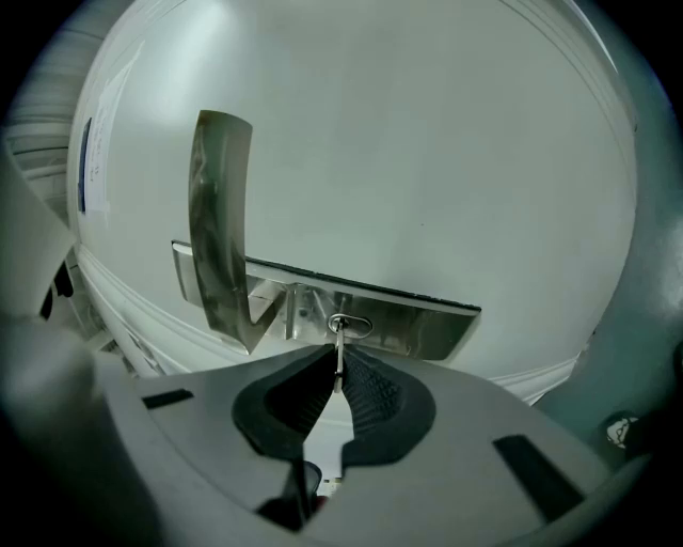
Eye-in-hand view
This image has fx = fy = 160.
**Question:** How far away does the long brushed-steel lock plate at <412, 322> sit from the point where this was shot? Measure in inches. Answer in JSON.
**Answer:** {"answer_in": 5.6}

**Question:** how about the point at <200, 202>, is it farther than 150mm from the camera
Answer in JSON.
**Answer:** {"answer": false}

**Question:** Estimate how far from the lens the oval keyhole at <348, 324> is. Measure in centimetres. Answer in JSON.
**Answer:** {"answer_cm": 14.4}

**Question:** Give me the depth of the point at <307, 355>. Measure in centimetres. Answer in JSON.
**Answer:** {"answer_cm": 8.4}

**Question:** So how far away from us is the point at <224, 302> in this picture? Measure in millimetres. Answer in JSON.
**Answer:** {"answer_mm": 84}

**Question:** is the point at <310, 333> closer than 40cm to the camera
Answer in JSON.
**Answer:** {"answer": true}

